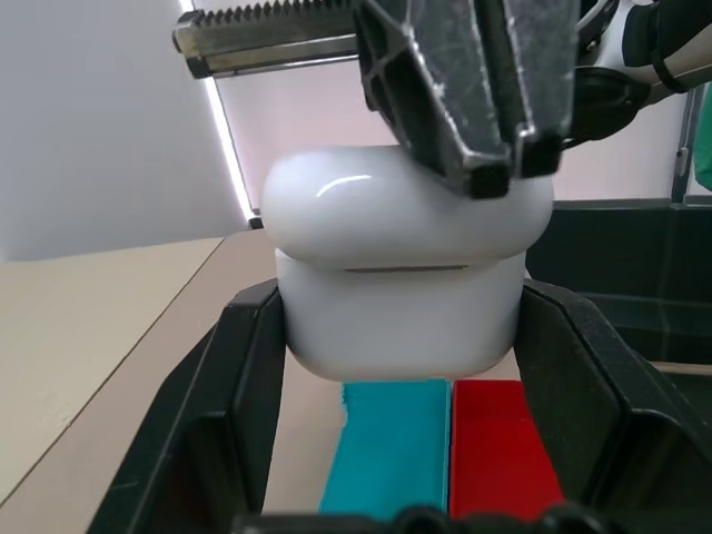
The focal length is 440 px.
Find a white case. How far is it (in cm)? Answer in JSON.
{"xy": [406, 279], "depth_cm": 8.4}
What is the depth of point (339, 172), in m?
0.070
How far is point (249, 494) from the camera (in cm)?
6.8
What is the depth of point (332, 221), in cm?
7.0
